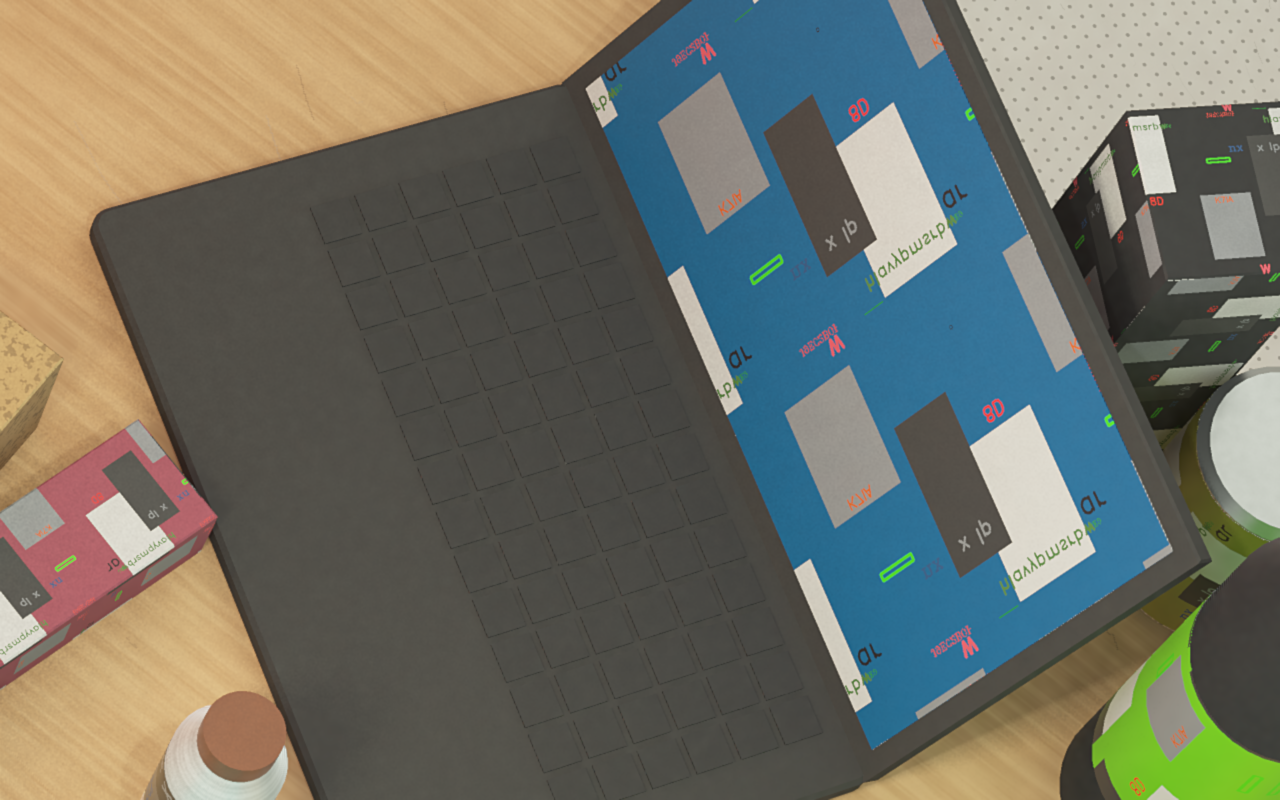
Operator: What's the camera's distance to the spot at pixel (1076, 199) in feet?
Robot: 6.8
Operator: How far away from the viewer does the bottle at (224, 753) sit in feet?
Robot: 6.3
Operator: Length of the straight line joining the spot at pixel (539, 285) and the bottle at (224, 753) in feet?
Robot: 0.9
Operator: Q: distance between the spot at pixel (1159, 293) and the laptop at (655, 418) in feet?
Robot: 0.7
Operator: depth from camera for the laptop at (655, 418)
I need it in feet.
Robot: 7.0
Operator: Can you tell how far the spot at pixel (1159, 293) is from the camera in feet?
Robot: 6.5
Operator: Next, the distance between the spot at pixel (809, 113) and the spot at pixel (203, 210). I need it in feet.
Robot: 0.8
Operator: Please report the distance between the lens and the spot at pixel (385, 443). I need it in feet.
Robot: 6.8
